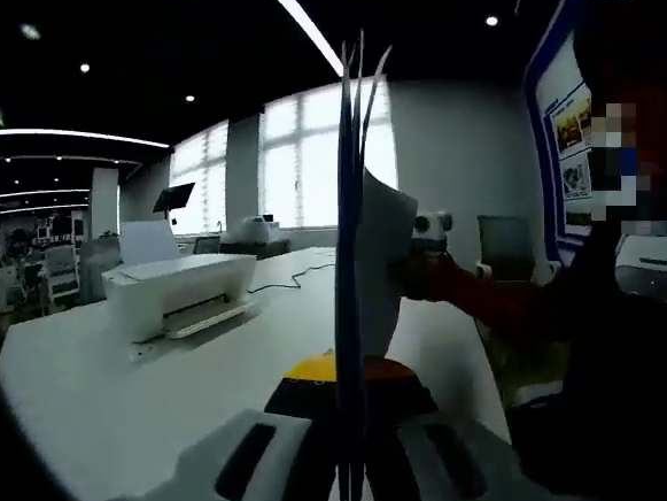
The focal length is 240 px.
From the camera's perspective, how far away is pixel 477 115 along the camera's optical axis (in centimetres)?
190.7

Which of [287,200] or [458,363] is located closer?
[458,363]

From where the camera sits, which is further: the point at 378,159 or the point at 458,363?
the point at 378,159

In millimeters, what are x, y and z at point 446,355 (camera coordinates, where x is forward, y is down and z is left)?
(348, 179, -187)

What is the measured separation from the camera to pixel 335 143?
2.567 meters

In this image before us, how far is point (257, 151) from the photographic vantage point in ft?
9.556

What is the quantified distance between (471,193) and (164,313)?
8.122ft

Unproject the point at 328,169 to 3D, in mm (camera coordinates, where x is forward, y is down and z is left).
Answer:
(2634, -914, 57)

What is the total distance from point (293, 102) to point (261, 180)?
1130 mm

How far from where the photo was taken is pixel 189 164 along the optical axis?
138.38 inches

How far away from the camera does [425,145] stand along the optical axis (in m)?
2.176

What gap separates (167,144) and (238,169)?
1966 millimetres

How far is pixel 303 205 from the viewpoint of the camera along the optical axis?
9.201ft

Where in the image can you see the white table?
(133, 392)

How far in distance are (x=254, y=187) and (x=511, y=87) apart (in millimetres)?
3419

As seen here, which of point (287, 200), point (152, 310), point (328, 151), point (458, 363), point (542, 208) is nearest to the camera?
point (458, 363)

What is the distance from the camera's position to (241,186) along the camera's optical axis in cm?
306.4

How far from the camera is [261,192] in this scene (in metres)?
2.973
